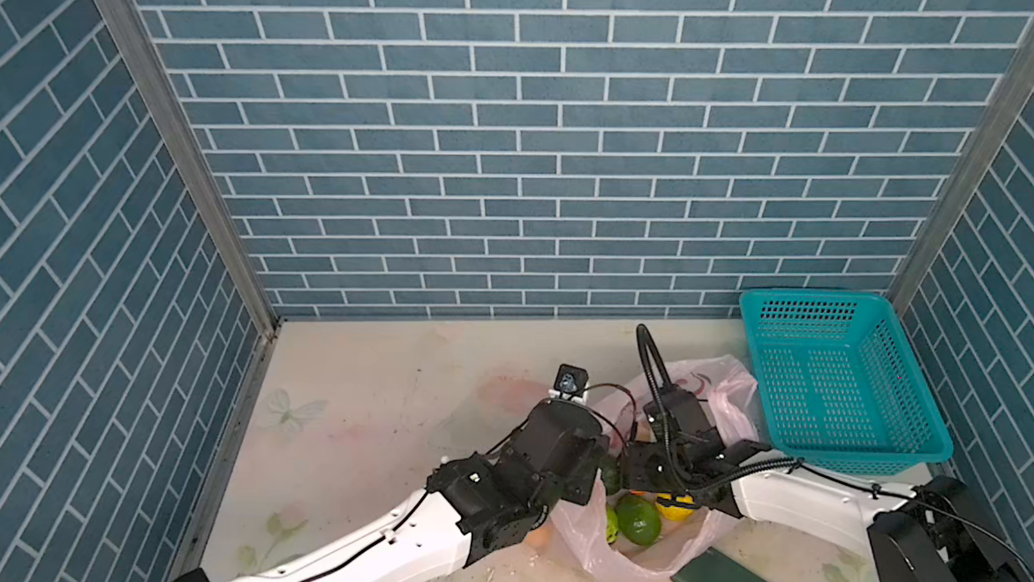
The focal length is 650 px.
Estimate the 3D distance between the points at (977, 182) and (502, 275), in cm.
78.8
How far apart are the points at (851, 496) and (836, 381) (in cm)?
64.9
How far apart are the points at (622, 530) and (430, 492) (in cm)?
44.7
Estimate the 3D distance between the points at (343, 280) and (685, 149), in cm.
65.2
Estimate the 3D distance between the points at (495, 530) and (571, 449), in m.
0.101
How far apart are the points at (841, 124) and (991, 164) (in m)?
0.245
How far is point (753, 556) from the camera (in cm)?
94.3
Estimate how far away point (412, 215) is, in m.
1.101
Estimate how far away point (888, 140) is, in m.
1.002
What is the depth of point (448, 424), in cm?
109.1
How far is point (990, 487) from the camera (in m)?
1.001
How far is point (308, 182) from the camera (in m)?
1.052
